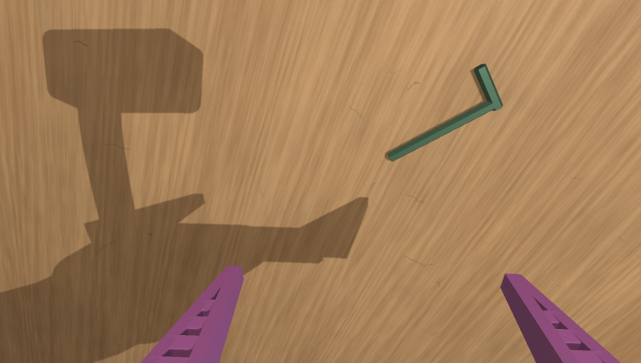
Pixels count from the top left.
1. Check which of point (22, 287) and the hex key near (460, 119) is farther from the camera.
point (22, 287)
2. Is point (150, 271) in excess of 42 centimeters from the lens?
no
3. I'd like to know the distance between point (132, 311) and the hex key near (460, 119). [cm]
approx. 26.0 centimeters
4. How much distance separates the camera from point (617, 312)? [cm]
approx. 22.3 centimeters
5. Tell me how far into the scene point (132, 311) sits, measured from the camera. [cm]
approx. 25.8 centimeters
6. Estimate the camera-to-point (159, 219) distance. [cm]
approx. 21.4 centimeters
